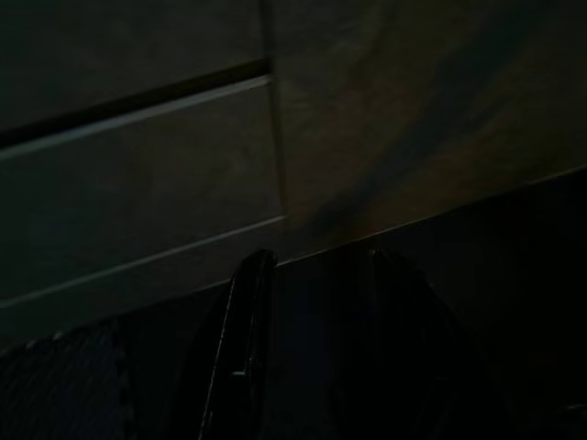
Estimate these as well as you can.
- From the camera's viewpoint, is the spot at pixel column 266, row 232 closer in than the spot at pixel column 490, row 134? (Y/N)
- N
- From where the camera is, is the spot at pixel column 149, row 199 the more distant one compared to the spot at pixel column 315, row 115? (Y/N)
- Y
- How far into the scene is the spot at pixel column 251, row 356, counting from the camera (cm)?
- 7.3 centimetres
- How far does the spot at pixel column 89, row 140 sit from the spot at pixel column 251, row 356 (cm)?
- 28.9 centimetres
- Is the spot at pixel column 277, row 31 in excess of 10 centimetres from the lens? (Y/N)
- Y
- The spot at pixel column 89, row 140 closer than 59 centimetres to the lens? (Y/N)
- Y
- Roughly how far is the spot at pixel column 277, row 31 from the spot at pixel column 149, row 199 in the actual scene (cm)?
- 23.9 centimetres
